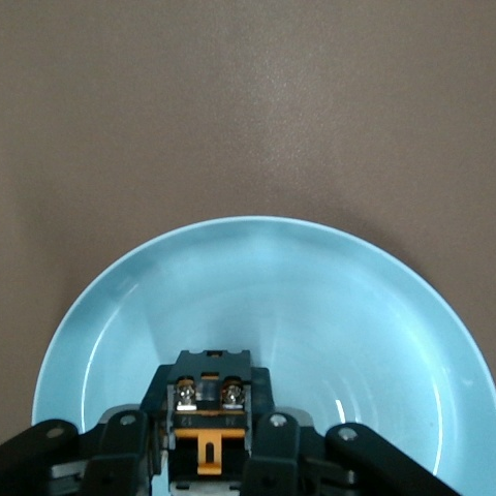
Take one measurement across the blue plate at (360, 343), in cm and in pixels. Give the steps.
Physical size ≈ 16.2 cm
Edge pixels: (73, 305), (490, 375)
Size in pixels = √((490 - 73)² + (375 - 305)²) = 423 px
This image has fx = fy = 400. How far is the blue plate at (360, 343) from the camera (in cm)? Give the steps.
Depth = focal length · physical size / size in pixels = 400 · 16.2 / 423 = 15.3 cm
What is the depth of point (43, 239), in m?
0.18
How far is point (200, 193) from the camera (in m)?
0.17
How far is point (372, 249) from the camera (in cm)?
15.3
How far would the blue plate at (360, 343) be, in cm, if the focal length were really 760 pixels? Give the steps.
Depth = focal length · physical size / size in pixels = 760 · 16.2 / 423 = 29.1 cm
